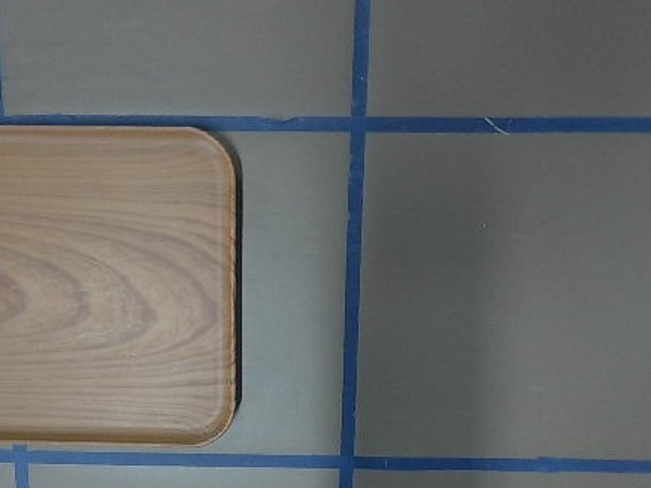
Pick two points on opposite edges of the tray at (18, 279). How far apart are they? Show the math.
Physical span: about 22.2 cm
Edge pixels: (14, 440), (17, 127)
Span in pixels = sqrt((17 - 14)^2 + (440 - 127)^2) = 313 px
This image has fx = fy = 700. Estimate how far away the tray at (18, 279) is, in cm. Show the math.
Depth = focal length * physical span / span in pixels = 700 * 22.2 / 313 = 49.6 cm
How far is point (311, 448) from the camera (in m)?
0.507
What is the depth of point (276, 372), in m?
0.496
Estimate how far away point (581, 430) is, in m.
0.499
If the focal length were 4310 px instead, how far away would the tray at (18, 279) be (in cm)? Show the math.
Depth = focal length * physical span / span in pixels = 4310 * 22.2 / 313 = 305.7 cm
